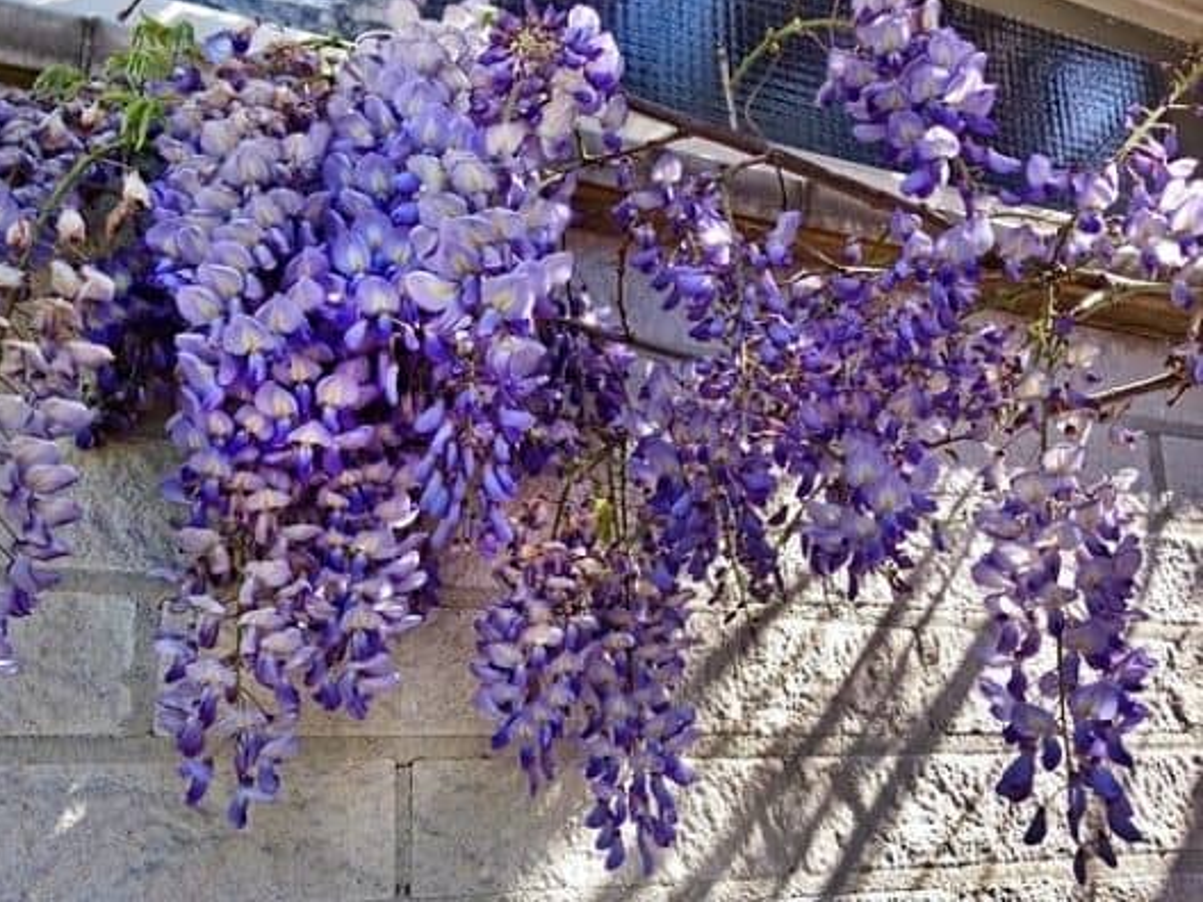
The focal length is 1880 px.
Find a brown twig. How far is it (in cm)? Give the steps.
Pixel: (791, 162)
Edges: (629, 99), (953, 224)
Apparent span = √((953 − 629)² + (224 − 99)²) = 347 px
True span ≈ 22.6 cm
Distance from the camera = focal length × true span / apparent span = 1880 × 22.6 / 347 = 122.4 cm
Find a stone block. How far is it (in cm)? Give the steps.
Pixel: (124, 509)
Edges: (117, 568), (133, 443)
Apparent span = √((133 − 117)² + (568 − 443)²) = 126 px
True span ≈ 7.4 cm
Distance from the camera = focal length × true span / apparent span = 1880 × 7.4 / 126 = 110.4 cm
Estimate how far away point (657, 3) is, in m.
1.412
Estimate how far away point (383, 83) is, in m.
1.055
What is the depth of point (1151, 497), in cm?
149.7
